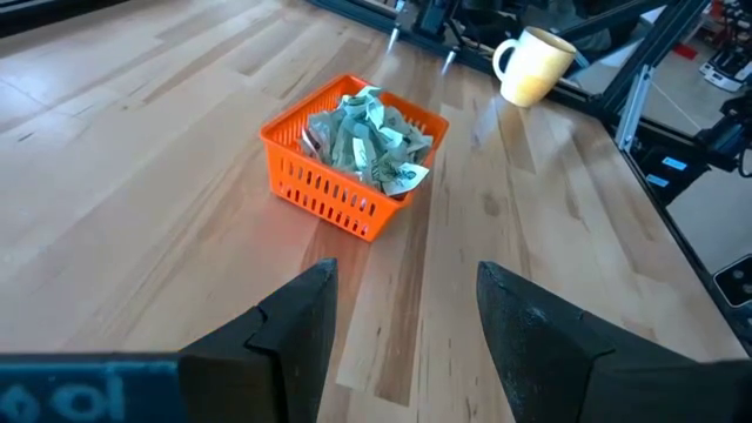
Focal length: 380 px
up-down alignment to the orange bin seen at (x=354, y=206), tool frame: Down: 31 millimeters.
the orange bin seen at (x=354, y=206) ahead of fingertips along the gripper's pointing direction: 159 millimeters.
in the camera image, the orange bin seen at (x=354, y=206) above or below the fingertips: Above.
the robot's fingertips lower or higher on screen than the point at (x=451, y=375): Higher.
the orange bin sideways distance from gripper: Left: 28 millimeters.
